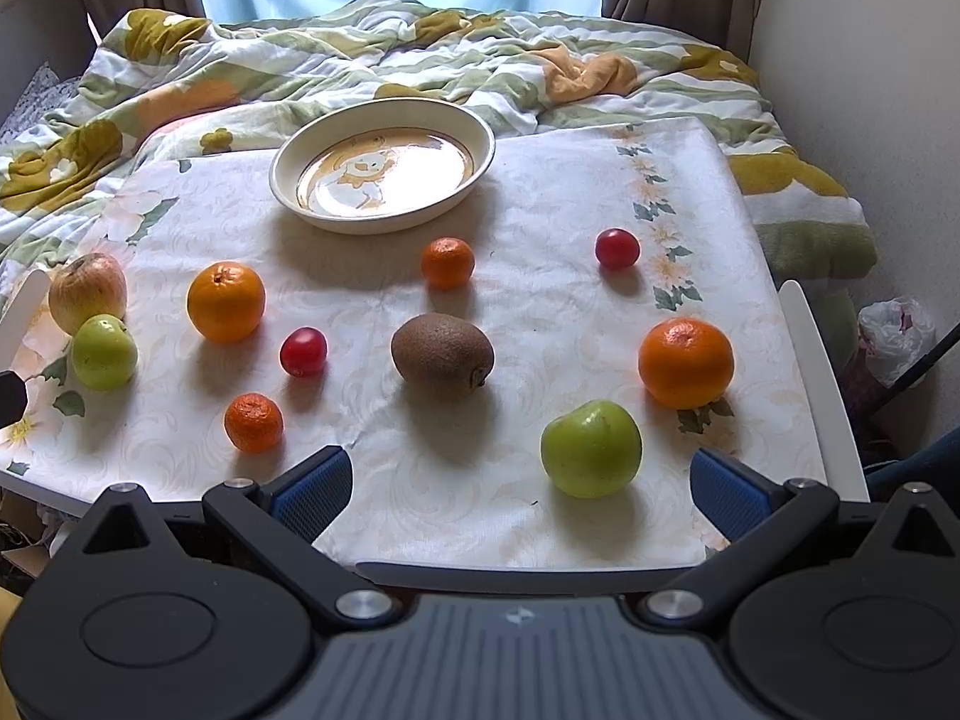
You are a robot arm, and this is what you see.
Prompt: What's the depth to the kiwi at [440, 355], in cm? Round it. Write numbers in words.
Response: Twenty-nine centimetres

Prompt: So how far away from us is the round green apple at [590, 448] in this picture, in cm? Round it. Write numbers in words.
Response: Twenty-five centimetres

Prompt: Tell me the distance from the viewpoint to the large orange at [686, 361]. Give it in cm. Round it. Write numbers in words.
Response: Twenty-nine centimetres

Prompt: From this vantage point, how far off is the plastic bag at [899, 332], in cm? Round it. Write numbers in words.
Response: Sixty-seven centimetres

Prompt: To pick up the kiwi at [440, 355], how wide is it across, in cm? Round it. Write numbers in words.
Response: Six centimetres

